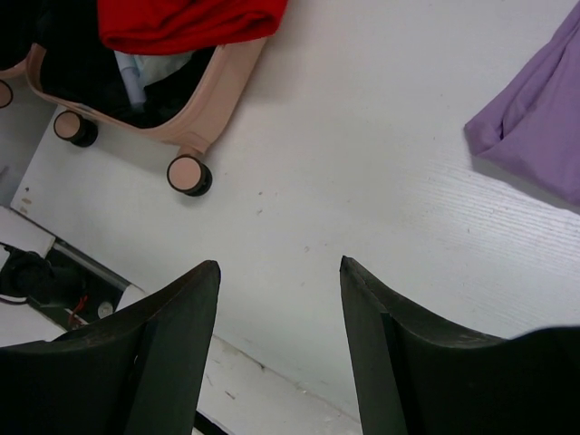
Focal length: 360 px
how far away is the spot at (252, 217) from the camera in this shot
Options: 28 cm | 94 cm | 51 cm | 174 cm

51 cm

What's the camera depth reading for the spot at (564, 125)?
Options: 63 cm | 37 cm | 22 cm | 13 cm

37 cm

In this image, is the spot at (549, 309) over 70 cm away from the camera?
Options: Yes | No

No

